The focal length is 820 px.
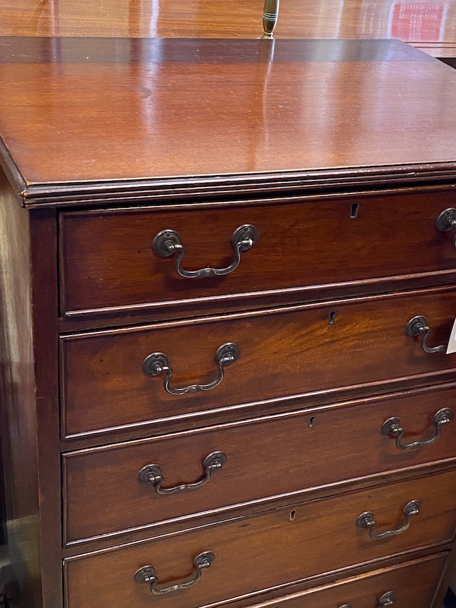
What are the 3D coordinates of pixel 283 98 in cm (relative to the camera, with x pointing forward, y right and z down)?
(100, 7, -24)

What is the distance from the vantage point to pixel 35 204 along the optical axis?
0.71 meters

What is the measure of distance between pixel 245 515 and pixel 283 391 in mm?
197

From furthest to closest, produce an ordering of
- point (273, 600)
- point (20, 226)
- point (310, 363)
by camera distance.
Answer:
1. point (273, 600)
2. point (310, 363)
3. point (20, 226)

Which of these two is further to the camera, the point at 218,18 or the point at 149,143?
the point at 218,18

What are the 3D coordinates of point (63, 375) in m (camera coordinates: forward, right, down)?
(0.82, -0.16, 0.07)

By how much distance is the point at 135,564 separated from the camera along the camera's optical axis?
1.01 m

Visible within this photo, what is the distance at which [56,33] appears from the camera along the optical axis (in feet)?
3.98

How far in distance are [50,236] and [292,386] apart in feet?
1.15

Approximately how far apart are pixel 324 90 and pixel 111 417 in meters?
0.49

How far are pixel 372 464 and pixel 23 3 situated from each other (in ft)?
3.00

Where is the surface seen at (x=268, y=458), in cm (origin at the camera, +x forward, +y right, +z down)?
(100, 5, 19)

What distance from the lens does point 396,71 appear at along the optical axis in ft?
3.79

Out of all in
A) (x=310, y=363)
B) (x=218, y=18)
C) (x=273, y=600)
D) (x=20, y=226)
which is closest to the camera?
(x=20, y=226)

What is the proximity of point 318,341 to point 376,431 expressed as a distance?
0.20 m

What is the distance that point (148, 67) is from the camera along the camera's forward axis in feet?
3.43

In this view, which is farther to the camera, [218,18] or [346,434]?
[218,18]

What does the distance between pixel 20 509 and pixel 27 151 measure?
21.3 inches

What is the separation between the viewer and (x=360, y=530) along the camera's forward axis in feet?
3.78

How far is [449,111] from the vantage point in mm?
1019

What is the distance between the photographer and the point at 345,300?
3.02ft

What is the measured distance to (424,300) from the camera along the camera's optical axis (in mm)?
967

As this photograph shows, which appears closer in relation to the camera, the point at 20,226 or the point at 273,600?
the point at 20,226
